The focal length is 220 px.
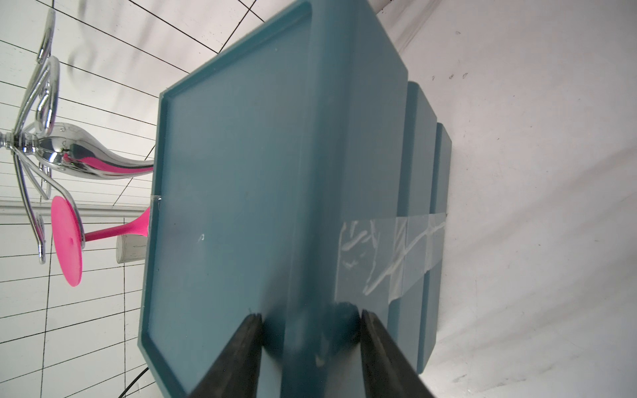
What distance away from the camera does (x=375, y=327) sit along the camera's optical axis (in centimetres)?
8.2

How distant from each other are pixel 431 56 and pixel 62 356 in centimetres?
108.3

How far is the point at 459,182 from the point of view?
23.8cm

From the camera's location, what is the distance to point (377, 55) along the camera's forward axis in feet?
0.308

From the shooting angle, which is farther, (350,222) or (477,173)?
(477,173)

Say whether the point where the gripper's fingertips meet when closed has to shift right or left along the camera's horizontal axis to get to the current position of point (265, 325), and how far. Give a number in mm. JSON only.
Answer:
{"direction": "left", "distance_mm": 20}

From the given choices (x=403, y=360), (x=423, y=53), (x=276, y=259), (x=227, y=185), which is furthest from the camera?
(x=423, y=53)

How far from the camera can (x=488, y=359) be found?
0.215 m

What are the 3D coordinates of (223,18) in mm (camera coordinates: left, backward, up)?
(116, -295, 222)

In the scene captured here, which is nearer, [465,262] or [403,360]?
[403,360]

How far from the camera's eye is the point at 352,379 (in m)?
0.090

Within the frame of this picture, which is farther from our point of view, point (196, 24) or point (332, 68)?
point (196, 24)

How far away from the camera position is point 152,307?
18.5 centimetres

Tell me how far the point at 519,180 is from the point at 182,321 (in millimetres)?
301

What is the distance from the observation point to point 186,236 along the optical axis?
15.2 centimetres

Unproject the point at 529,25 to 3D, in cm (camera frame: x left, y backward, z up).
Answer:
(-20.6, -20.9, 15.2)

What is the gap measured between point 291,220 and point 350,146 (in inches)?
1.40

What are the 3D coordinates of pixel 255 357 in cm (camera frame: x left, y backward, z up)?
(2.1, -8.3, -5.5)

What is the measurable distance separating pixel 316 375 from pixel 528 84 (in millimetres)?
286

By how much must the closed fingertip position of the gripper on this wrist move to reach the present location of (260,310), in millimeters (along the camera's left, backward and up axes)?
(23, -4, 4)

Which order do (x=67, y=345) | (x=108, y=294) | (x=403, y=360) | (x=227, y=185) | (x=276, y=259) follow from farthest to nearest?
(x=108, y=294) > (x=67, y=345) > (x=227, y=185) > (x=276, y=259) > (x=403, y=360)

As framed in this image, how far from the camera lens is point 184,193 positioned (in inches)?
6.29

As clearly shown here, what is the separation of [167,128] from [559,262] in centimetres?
35.1

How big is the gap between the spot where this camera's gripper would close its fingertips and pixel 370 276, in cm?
3.2

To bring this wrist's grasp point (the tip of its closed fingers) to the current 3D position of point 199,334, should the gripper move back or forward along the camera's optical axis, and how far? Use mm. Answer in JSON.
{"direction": "forward", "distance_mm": 38}

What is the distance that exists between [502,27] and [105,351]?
1.131 m

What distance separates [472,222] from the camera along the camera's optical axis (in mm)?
229
